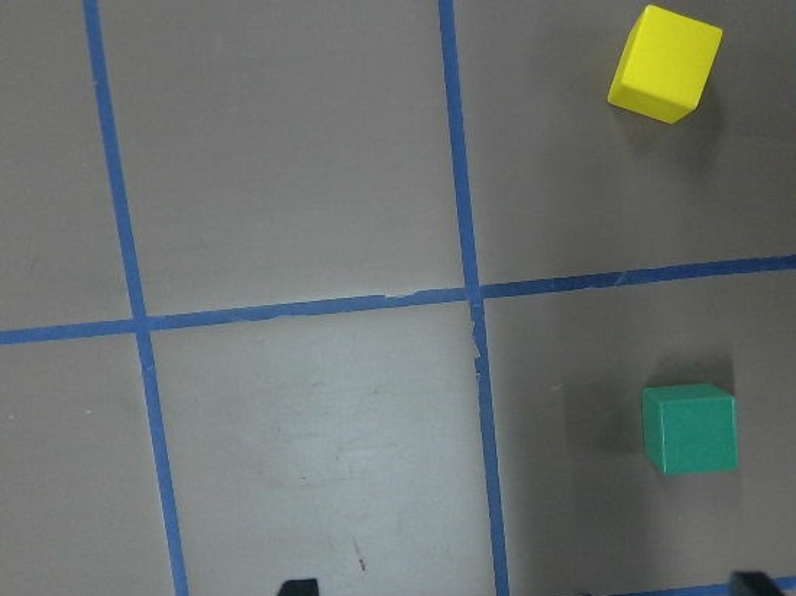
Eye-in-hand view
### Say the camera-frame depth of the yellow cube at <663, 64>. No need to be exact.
about 40 centimetres

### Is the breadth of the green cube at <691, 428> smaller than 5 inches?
yes

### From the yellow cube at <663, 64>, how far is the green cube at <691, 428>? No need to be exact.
about 23 centimetres

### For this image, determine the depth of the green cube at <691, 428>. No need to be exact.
about 43 centimetres

